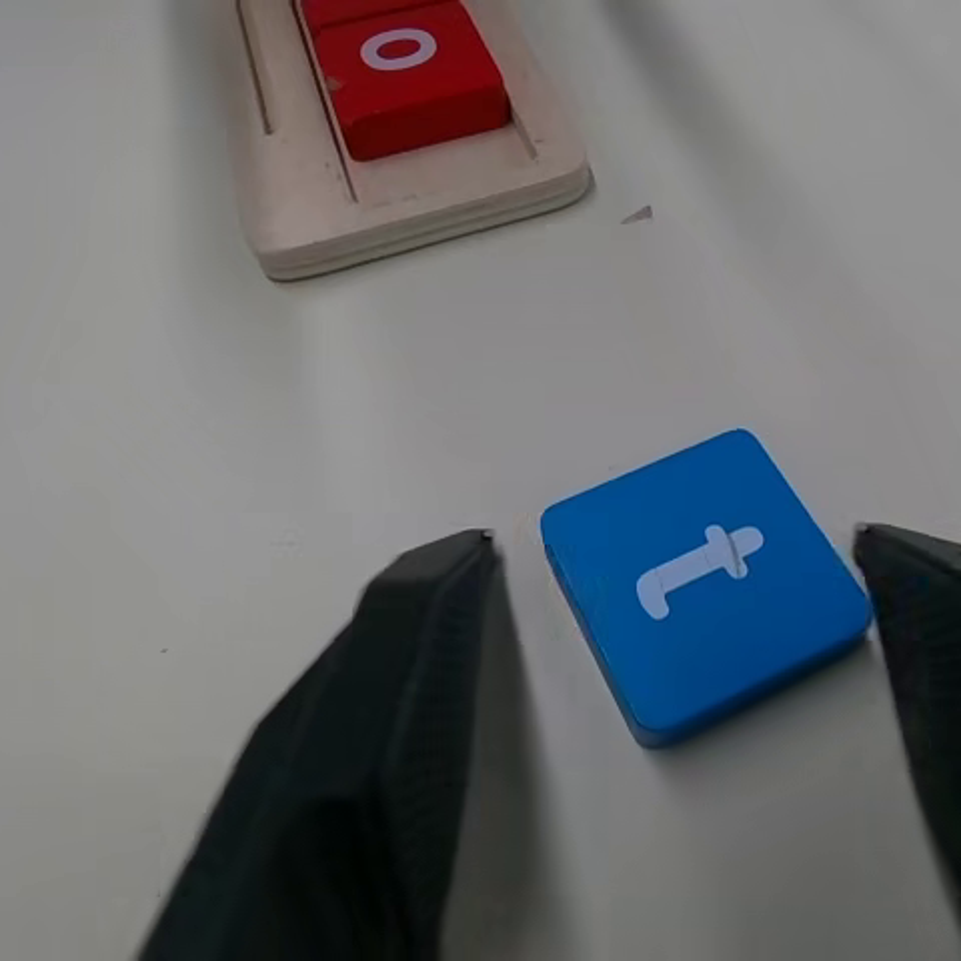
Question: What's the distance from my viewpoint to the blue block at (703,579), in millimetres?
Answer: Somewhere near 99 millimetres.

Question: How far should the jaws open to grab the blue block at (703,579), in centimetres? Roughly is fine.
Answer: Close to 3 centimetres.

